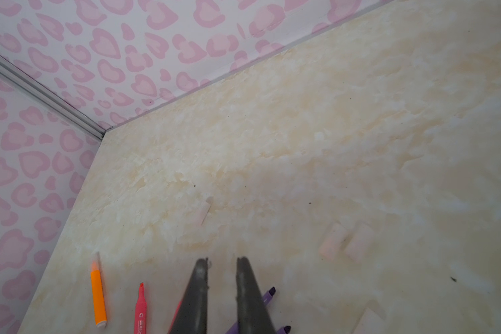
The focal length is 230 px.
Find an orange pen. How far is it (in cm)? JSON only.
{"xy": [95, 273], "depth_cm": 41.6}
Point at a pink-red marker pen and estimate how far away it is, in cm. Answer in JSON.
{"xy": [140, 308], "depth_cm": 32.7}
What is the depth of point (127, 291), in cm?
36.9
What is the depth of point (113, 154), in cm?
64.3
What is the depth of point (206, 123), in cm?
48.0
